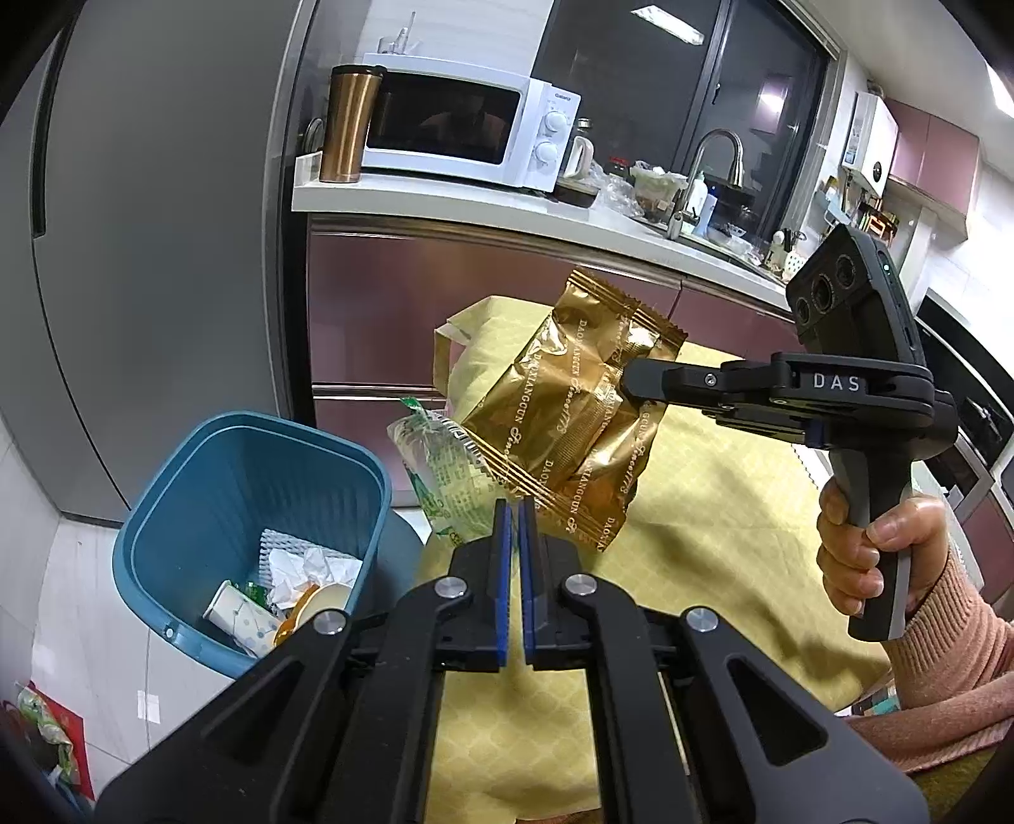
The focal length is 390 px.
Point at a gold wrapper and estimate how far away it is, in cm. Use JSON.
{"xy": [554, 427], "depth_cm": 17.1}
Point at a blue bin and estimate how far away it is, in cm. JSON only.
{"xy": [244, 473], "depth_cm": 30.2}
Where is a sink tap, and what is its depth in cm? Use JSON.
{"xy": [716, 132], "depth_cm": 88.2}
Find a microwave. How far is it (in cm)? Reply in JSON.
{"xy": [452, 118], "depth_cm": 59.7}
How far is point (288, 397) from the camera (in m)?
0.656
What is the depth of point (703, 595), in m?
0.195
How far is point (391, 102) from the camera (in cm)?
54.5
